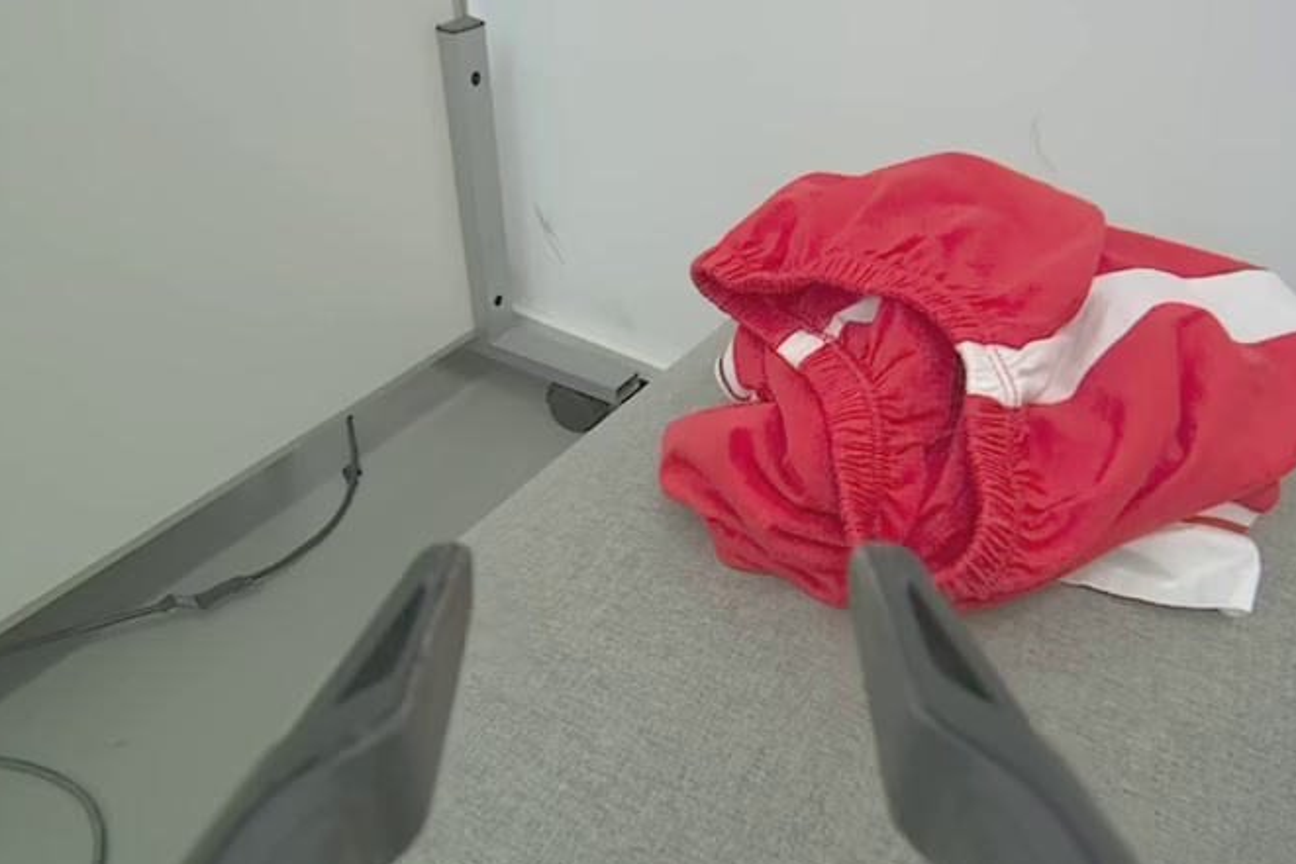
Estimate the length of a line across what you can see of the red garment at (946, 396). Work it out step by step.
True size: about 19.2 cm
Edge pixels: (729, 314), (1257, 514)
Size in pixels = sqrt((1257 - 729)^2 + (514 - 314)^2) = 565 px
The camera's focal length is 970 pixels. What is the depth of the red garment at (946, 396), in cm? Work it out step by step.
Depth = focal length * true size / size in pixels = 970 * 19.2 / 565 = 33.0 cm
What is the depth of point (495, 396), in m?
1.018
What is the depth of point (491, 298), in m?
0.944
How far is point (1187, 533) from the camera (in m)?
0.308
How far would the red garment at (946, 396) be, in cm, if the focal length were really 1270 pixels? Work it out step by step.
Depth = focal length * true size / size in pixels = 1270 * 19.2 / 565 = 43.2 cm
